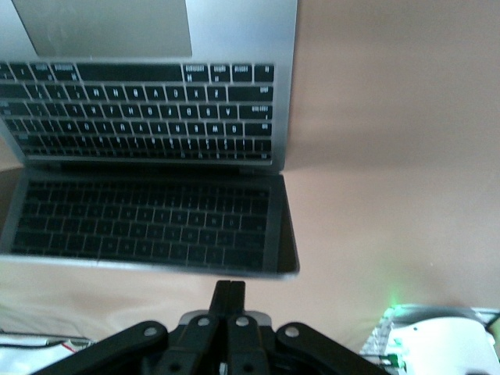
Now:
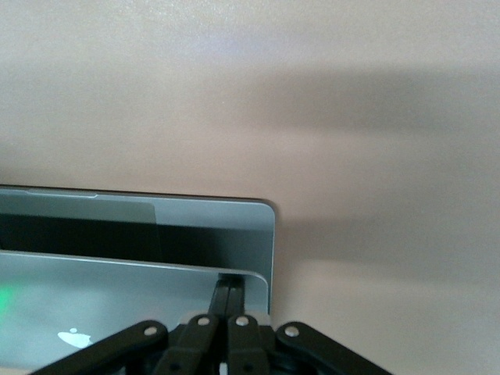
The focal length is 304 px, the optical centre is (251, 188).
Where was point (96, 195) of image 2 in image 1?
out of view
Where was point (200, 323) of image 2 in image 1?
on the gripper
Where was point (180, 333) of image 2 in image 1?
on the gripper
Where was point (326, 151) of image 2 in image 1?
out of view
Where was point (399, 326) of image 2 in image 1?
[409, 85]
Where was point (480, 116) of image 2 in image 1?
out of view
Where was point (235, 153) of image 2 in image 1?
out of view
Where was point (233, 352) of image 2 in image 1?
on the gripper
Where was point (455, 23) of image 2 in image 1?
out of view
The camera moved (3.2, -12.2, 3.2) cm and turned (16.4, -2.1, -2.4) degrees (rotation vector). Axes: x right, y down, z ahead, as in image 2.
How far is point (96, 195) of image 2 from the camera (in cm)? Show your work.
Match in image 1: out of view, so can't triangulate
Estimated depth ≈ 21.4 cm
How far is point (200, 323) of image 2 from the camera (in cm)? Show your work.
Match in image 1: it moves with the camera, so can't triangulate
Estimated depth ≈ 11.5 cm
